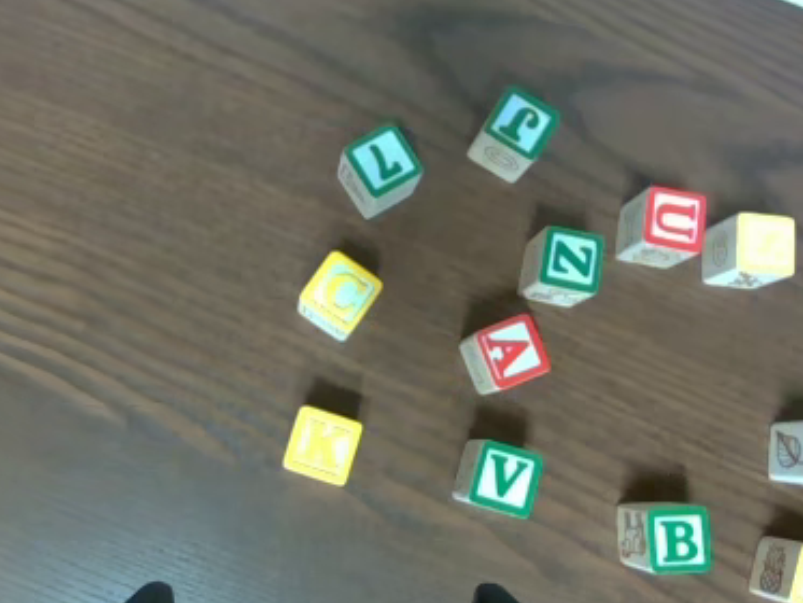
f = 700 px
Q1. Quick check: width of the red-faced cube @ [504, 352]?
A1. 1.5 inches

Q2. To pick up the block @ [522, 121], how wide is it across?
A2. 1.2 inches

Q3. Between the block @ [522, 121] and the red-faced cube @ [504, 352], how far is it?
A3. 4.6 inches

